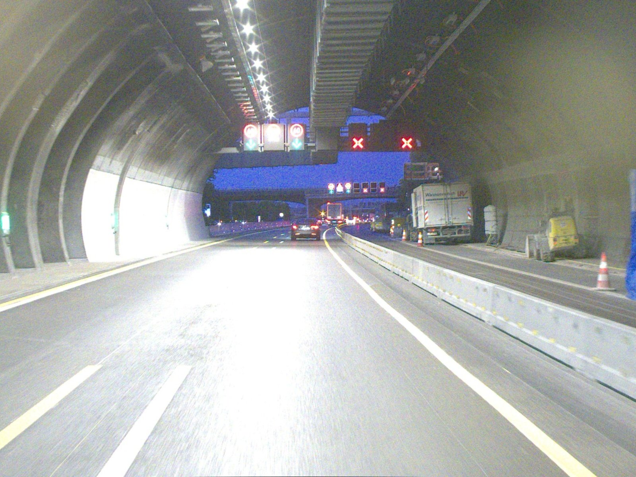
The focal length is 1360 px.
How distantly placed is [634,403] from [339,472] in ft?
12.9

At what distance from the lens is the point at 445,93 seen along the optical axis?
61.5 m

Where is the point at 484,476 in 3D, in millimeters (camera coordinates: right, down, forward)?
(984, 1397, 8059)

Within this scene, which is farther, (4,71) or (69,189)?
(69,189)

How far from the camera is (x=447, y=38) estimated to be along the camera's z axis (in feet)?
151

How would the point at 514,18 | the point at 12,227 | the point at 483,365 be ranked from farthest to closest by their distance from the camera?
the point at 514,18 > the point at 12,227 > the point at 483,365

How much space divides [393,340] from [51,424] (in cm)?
753

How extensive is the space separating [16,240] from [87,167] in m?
11.9

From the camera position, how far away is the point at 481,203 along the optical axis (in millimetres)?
70879

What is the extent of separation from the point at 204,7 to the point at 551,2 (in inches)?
351

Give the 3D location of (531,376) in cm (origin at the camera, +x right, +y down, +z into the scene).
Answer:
(205, 132, 1310)

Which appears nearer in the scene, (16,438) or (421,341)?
(16,438)

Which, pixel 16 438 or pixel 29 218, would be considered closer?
pixel 16 438

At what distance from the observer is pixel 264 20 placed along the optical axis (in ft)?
139

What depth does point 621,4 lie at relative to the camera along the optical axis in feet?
103

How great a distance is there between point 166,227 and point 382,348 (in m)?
48.8

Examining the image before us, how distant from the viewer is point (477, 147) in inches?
2766

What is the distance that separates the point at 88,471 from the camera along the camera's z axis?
809 cm

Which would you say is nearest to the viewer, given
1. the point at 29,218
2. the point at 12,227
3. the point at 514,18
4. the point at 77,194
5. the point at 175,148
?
the point at 12,227

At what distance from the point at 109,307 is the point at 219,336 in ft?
17.2

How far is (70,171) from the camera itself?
3923 cm

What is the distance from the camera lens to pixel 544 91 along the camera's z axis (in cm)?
4631

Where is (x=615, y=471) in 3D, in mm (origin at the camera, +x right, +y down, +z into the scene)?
(1795, 1395, 8255)
